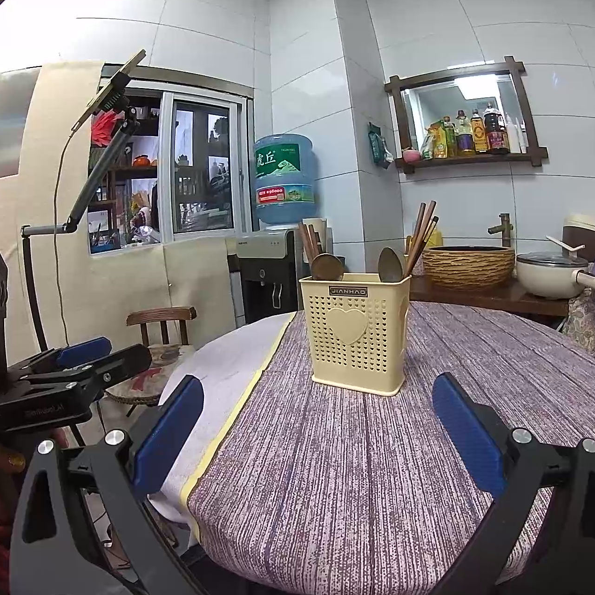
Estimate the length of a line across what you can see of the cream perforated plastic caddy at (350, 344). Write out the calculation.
Actual size ~ 16.5 cm
Edge pixels: (348, 388), (355, 273)
Size in pixels = sqrt((355 - 348)**2 + (388 - 273)**2) = 115 px
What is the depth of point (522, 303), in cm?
71.5
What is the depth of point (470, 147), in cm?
101.1
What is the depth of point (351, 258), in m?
1.182
